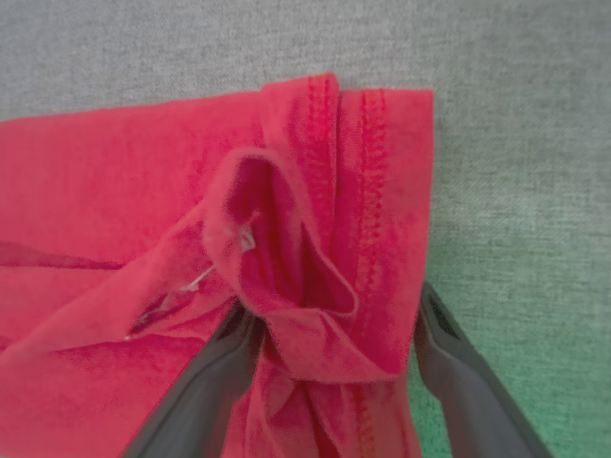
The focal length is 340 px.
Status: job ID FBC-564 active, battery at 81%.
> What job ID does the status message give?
The job ID is FBC-564.
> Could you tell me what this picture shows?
A dark two-fingered gripper is at a bunched-up fold of red cloth with stitched edges, lying on a woven surface that looks grey to green.
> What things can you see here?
red cloth, gripper fingers, grey-green woven surface
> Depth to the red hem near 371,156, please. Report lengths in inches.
3.2 inches
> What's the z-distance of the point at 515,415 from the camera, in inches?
2.3 inches
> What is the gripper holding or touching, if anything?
a fold of red cloth
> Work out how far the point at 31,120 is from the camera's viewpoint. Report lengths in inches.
5.2 inches
